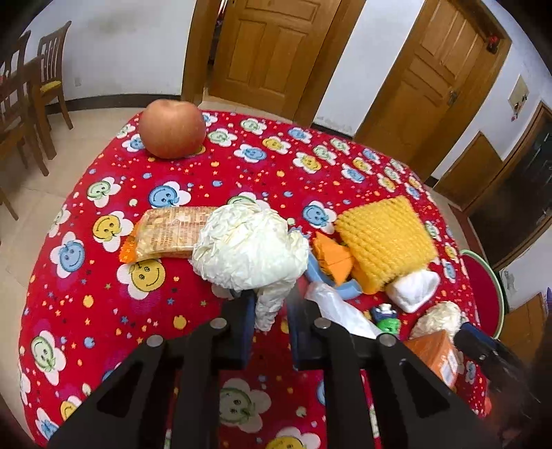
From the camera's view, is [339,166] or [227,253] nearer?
[227,253]

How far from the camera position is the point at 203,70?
1.184m

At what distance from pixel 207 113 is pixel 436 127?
2.184 metres

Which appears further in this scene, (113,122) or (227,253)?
(113,122)

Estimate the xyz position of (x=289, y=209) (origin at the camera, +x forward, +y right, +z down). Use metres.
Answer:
(0.203, 0.016, -0.018)

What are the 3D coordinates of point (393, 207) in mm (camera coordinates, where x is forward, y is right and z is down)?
(176, 112, -20)

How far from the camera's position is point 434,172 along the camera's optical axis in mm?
1630

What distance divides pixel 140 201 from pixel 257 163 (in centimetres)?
13.3

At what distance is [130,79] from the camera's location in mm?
1011

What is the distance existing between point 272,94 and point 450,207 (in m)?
2.167

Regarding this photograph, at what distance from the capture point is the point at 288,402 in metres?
0.105

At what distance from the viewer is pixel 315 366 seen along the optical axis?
0.065 meters

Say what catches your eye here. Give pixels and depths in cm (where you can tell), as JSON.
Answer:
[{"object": "snack packet", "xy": [169, 233], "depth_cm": 13.3}, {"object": "yellow knitted cloth", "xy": [386, 242], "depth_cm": 15.1}, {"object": "crumpled white paper ball", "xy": [250, 250], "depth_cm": 9.3}, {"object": "apple", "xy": [173, 130], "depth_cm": 17.6}, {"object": "clear plastic bag", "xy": [340, 307]}]

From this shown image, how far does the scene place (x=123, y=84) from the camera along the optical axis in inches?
40.51

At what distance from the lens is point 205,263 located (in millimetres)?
100

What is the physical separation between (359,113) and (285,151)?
1.405m

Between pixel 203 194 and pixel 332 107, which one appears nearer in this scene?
pixel 203 194

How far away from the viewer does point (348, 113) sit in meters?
1.305
